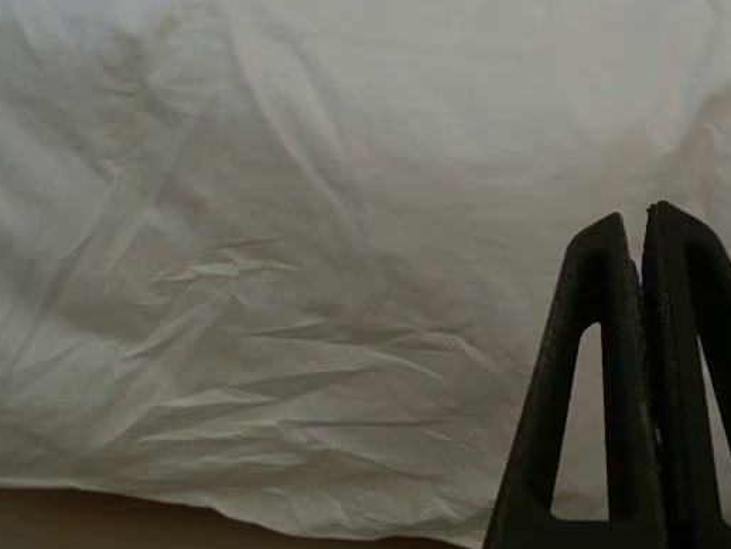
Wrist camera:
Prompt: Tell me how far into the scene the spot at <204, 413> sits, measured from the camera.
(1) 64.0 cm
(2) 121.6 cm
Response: 1

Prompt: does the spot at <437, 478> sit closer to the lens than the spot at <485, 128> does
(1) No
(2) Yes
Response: 1

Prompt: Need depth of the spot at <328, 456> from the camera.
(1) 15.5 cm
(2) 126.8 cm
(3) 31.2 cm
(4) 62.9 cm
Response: 4

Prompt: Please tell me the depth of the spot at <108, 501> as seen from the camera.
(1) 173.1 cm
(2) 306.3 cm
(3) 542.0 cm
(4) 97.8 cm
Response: 4

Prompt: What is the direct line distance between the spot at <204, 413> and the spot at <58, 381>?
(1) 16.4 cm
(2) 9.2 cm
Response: 2

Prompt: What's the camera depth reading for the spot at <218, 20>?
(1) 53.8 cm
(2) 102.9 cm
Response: 1

